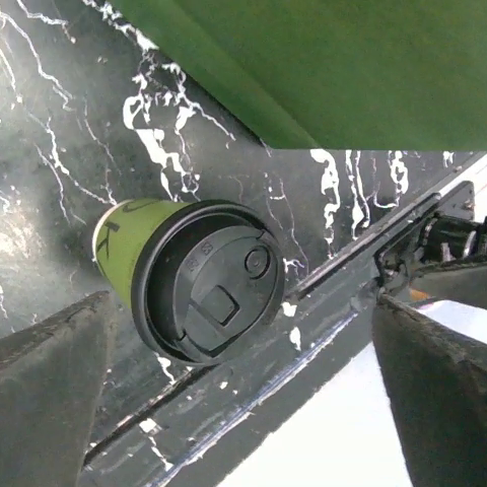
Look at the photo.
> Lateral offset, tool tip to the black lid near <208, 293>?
left 0.02 m
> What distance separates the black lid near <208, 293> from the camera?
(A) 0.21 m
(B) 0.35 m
(A)
